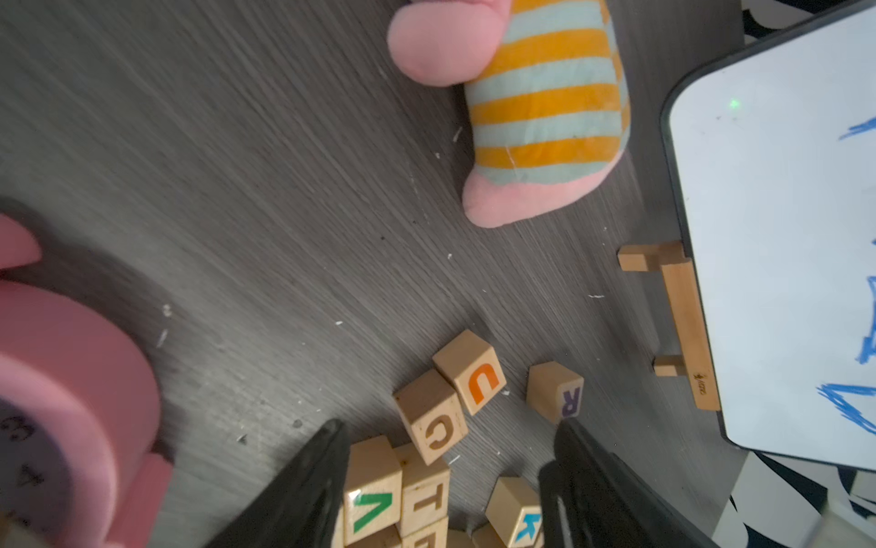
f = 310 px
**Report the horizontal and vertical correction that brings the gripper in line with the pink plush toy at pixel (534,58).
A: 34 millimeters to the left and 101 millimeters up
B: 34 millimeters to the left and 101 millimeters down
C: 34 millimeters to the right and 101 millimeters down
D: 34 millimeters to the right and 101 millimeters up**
D

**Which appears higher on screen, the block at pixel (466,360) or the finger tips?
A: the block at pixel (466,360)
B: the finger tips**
A

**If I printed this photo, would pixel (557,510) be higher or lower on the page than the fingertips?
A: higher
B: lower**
B

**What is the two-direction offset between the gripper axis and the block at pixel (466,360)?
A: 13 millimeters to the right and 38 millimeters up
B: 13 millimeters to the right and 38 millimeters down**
B

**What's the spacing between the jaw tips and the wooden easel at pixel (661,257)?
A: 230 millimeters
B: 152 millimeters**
A

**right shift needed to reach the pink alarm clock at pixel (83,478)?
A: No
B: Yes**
A

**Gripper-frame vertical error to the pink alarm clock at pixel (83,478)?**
6 millimeters down

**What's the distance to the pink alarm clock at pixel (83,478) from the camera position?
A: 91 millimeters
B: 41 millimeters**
A

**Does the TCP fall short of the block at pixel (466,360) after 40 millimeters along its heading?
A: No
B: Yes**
B

